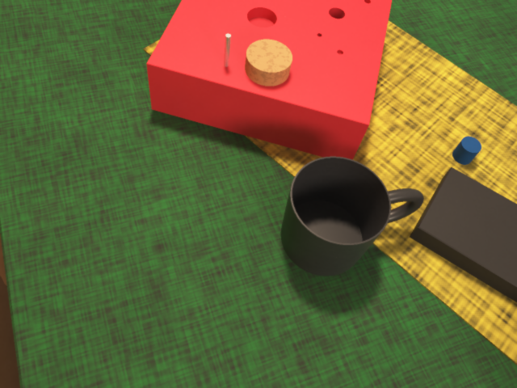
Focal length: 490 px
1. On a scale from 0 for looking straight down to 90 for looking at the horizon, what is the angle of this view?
32°.
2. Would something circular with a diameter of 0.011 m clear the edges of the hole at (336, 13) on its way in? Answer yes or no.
Yes.
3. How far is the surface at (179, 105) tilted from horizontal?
90°.
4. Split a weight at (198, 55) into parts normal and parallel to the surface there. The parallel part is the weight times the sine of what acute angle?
0°.
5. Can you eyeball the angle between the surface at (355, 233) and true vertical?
90°.
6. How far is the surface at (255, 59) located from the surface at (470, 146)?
0.210 m.
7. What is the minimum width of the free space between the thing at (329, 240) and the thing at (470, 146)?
0.091 m.
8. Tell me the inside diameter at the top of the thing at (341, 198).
0.070 m.
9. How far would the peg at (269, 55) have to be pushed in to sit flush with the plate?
0.016 m.
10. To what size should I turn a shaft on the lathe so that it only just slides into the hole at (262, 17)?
0.028 m.
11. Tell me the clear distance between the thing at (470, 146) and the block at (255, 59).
0.092 m.
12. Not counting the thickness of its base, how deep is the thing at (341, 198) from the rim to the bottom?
0.059 m.
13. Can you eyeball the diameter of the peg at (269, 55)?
0.038 m.
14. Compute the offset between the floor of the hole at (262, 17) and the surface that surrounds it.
0.011 m.
